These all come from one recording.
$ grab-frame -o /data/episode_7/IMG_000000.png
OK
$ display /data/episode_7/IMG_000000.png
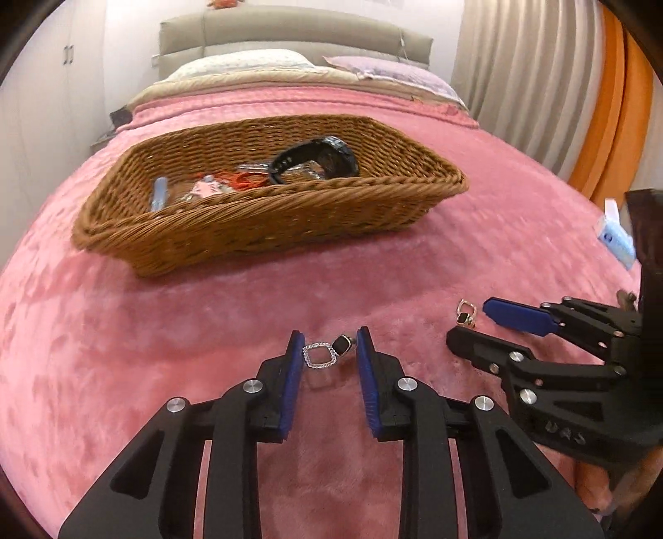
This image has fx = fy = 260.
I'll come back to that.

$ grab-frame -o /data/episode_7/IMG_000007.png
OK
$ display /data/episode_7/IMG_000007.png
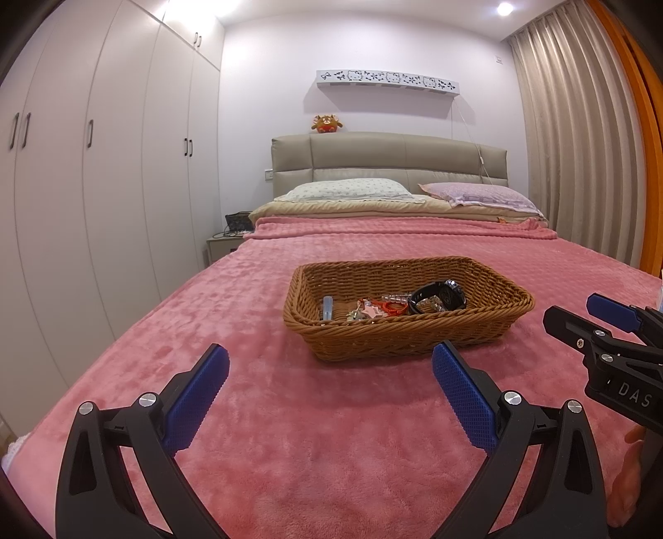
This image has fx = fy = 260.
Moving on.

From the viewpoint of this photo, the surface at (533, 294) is three hundred seventy-four millimetres away.
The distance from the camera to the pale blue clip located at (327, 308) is three hundred twenty-six millimetres.
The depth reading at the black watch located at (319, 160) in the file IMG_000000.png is one hundred ninety-nine millimetres.
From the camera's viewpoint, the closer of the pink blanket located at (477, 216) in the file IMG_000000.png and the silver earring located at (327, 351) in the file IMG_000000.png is the silver earring.
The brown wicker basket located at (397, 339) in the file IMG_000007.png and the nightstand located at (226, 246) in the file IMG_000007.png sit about one thousand six hundred seventy-one millimetres from each other.
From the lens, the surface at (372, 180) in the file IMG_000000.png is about one hundred forty-one millimetres away.
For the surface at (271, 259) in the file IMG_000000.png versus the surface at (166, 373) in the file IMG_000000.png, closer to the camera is the surface at (166, 373) in the file IMG_000000.png.
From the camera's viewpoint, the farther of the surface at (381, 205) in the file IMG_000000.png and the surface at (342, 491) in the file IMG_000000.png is the surface at (381, 205) in the file IMG_000000.png.
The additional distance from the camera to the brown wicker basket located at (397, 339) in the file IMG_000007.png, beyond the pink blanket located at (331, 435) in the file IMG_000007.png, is sixty-nine millimetres.
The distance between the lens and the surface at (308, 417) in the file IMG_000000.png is one hundred four millimetres.
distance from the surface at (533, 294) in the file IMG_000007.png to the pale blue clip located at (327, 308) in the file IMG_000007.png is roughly three hundred ninety-three millimetres
